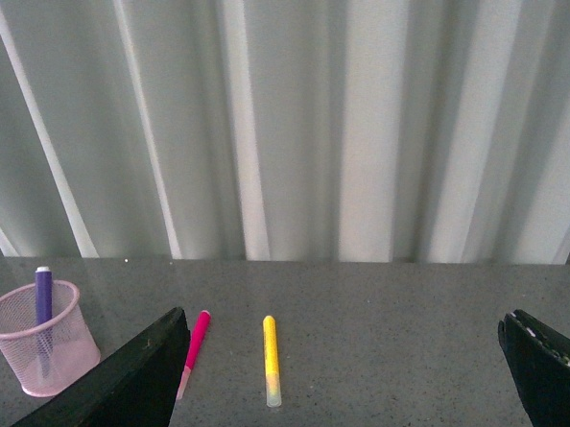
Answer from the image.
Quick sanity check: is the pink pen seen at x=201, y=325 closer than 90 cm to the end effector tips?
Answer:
yes
